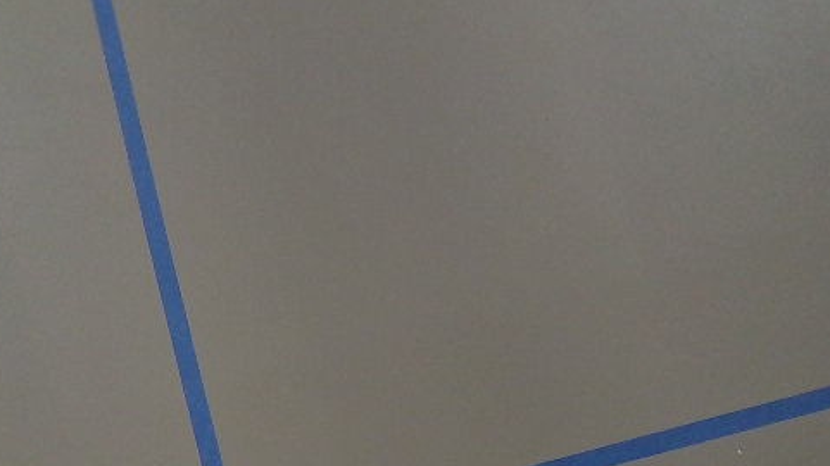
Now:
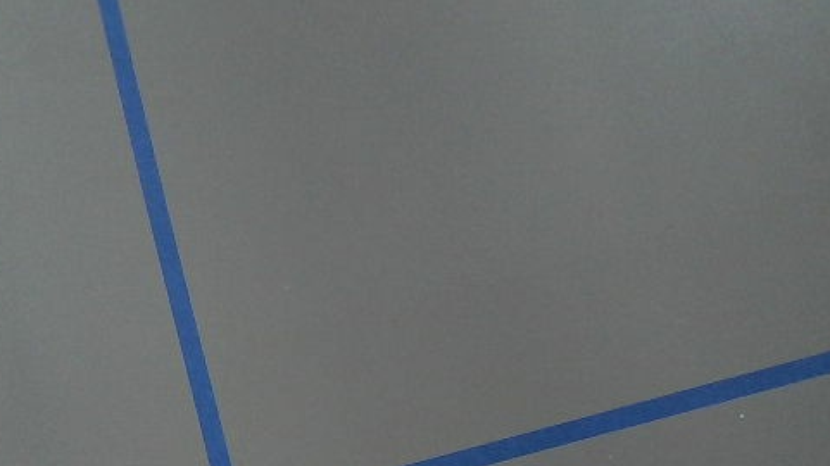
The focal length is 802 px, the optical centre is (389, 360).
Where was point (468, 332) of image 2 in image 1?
[467, 366]
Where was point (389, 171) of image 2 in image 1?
[388, 205]
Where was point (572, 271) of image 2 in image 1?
[570, 306]
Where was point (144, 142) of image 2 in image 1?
[144, 175]
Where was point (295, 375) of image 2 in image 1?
[295, 409]
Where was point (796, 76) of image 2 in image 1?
[795, 111]
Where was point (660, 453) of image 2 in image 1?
out of view
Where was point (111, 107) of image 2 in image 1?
[112, 141]
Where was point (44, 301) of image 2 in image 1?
[45, 334]
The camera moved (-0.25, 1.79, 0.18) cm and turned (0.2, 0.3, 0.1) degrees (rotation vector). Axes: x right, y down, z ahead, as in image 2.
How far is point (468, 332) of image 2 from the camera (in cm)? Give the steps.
In image 1: (467, 366)
Lens distortion: small
Without the rotation = (467, 366) rotated by (-0.2, -0.3, -0.1) degrees = (463, 369)
Shift in y = 369 - 332 = 37 px
Pixels from centre = 369 - 360 = 9 px
Depth = (focal length * move down - pixels from centre * move ahead) / shift = (802 * 1.79 - 9 * 0.18) / 37 = (1435.58 - 1.62) / 37 = 1433.96 / 37 = 38.8 cm
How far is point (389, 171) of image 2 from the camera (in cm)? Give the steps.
In image 1: (388, 205)
Lens distortion: small
Without the rotation = (388, 205) rotated by (-0.2, -0.3, -0.1) degrees = (384, 208)
Shift in y = 208 - 171 = 37 px
Pixels from centre = 208 - 360 = -152 px
Depth = (focal length * move down - pixels from centre * move ahead) / shift = (802 * 1.79 - (-152) * 0.18) / 37 = (1435.58 - (-27.36)) / 37 = 1462.94 / 37 = 39.5 cm
